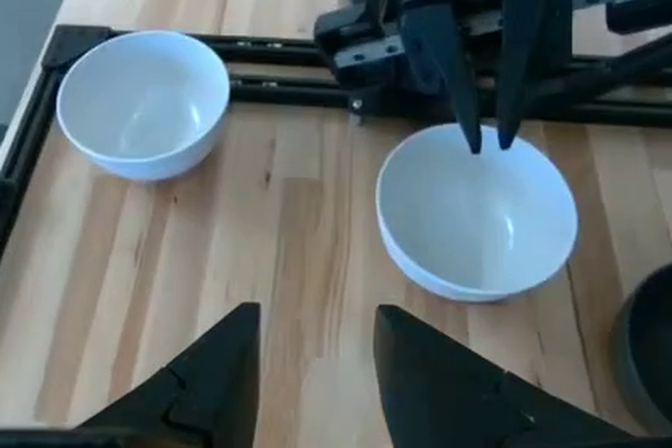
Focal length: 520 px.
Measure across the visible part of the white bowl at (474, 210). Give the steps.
Physical size ~ 14.8 cm
Edges: (377, 195), (574, 238)
Apparent size = sqrt((574 - 377)**2 + (238 - 195)**2) = 202 px
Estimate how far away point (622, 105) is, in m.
0.522
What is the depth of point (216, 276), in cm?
46.0
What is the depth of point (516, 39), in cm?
28.5
